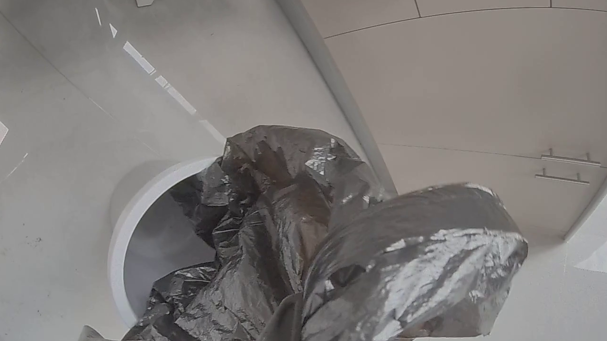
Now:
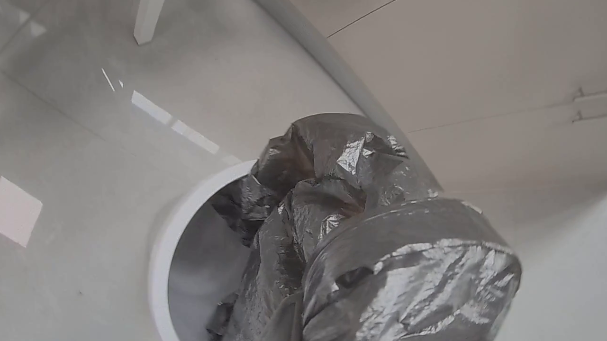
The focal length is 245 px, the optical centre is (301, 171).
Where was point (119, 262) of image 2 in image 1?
[81, 215]
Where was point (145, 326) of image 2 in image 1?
[96, 279]
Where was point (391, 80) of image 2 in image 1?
[375, 92]
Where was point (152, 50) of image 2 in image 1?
[150, 14]
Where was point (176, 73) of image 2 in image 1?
[169, 41]
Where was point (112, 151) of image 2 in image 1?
[92, 107]
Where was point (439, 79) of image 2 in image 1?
[420, 104]
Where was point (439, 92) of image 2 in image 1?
[418, 115]
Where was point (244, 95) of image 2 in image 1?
[231, 76]
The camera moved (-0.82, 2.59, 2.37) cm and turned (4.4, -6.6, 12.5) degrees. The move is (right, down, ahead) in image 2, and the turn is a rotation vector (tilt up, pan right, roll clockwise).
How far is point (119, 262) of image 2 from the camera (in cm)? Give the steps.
Same point in image 1: (81, 215)
Lens distortion: too large to triangulate
Depth ≈ 31.2 cm
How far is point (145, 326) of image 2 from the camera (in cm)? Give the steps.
Same point in image 1: (96, 279)
Lens distortion: too large to triangulate
Depth ≈ 31.9 cm
